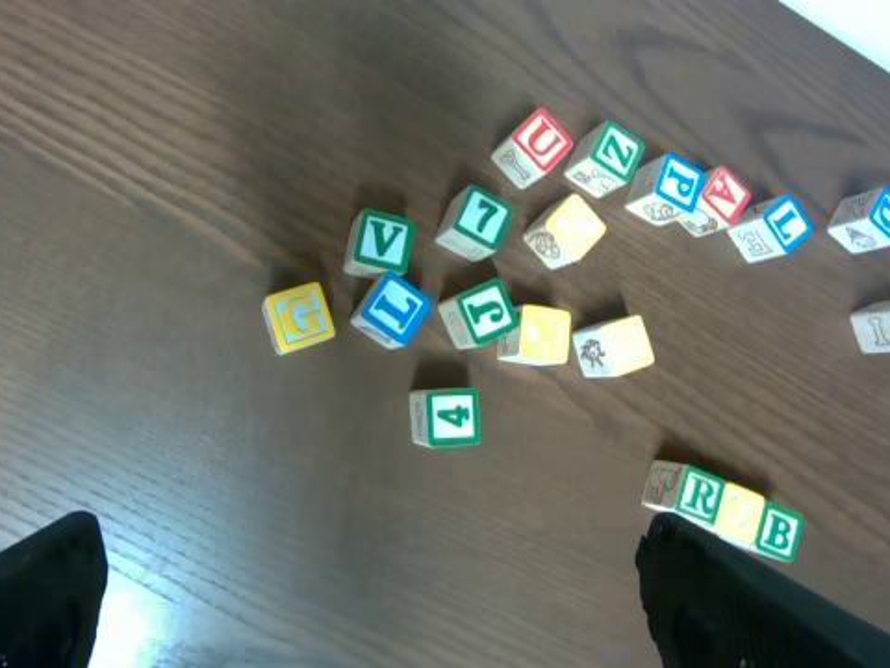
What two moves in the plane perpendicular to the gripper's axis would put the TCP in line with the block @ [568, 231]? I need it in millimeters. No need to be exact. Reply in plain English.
To line the gripper up with the block @ [568, 231] in its own frame, it should move 117 millimeters right and 28 millimeters down.
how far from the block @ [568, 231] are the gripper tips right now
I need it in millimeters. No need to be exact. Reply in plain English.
The gap between the jaw tips and the block @ [568, 231] is about 296 millimeters.
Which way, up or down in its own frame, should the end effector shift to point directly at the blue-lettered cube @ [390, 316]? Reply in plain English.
For pointing at the blue-lettered cube @ [390, 316], the required vertical shift in the gripper's own frame is down.
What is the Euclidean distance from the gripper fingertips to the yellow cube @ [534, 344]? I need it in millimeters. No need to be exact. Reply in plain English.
Measured at the fingertips, my distance to the yellow cube @ [534, 344] is 264 millimeters.
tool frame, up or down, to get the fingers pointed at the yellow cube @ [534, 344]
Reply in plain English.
In the gripper's frame, the vertical direction toward the yellow cube @ [534, 344] is down.
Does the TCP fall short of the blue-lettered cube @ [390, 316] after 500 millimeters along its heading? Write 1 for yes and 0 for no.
0
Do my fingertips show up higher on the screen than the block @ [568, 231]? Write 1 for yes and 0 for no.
0.
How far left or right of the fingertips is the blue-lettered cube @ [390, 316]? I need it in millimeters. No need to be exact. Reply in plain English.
With respect to the gripper tips, the lateral displacement of the blue-lettered cube @ [390, 316] is 12 millimeters right.
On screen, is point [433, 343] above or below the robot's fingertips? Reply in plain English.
In the shot, point [433, 343] is above the robot's fingertips.
